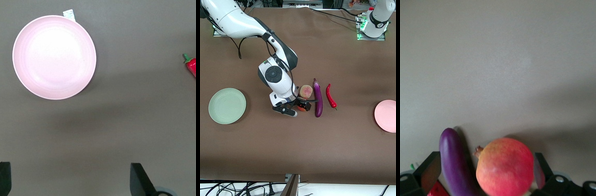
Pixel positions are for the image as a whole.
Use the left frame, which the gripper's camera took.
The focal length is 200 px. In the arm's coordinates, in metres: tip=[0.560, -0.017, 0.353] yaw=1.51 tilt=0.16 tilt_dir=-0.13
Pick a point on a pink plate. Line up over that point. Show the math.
Pink plate: at (54, 57)
Going straight down, the gripper lands at: (81, 81)
Error right in the picture ≈ -0.064 m
Error up in the picture ≈ 0.059 m
Picture right, in the arm's axes = (cos(yaw), sin(yaw)) = (cos(1.51), sin(1.51)) = (0.061, 0.998)
Picture up, in the arm's axes = (-sin(yaw), cos(yaw)) = (-0.998, 0.061)
Move = error right * picture right + error up * picture up = -0.064 * (0.061, 0.998) + 0.059 * (-0.998, 0.061) = (-0.063, -0.060) m
Target = tip + move = (0.560, -0.017) + (-0.063, -0.060) = (0.497, -0.077) m
Length of the move = sqrt((-0.063)^2 + (-0.060)^2) = 0.087 m
Lined up already (within 0.02 m)? 0.087 >= 0.02, so no
